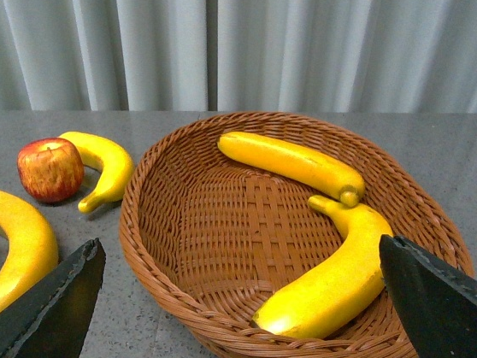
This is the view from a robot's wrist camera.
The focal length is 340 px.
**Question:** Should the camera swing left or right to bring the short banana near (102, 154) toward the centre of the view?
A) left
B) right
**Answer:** A

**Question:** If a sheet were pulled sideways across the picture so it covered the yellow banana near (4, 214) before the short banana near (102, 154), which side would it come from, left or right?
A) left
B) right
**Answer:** A

